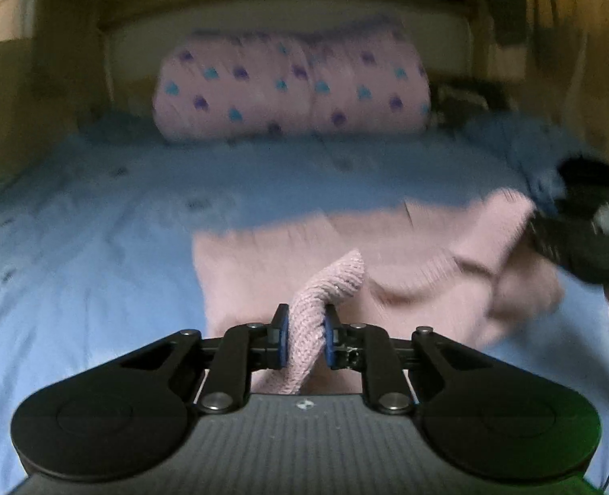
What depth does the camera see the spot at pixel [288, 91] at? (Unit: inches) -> 30.7
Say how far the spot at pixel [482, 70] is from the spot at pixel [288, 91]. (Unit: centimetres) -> 112.7
